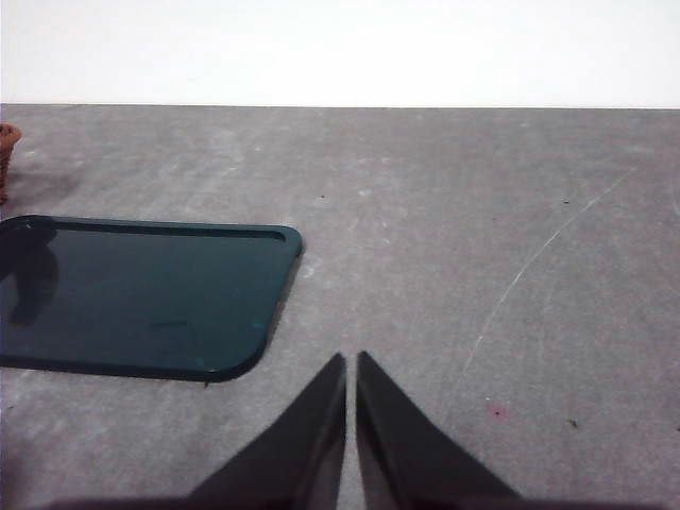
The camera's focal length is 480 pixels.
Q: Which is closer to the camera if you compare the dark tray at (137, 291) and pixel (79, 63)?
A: the dark tray at (137, 291)
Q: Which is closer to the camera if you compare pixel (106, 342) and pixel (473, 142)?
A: pixel (106, 342)
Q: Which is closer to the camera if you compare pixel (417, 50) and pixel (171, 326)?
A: pixel (171, 326)
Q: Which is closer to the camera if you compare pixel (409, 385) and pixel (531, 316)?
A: pixel (409, 385)
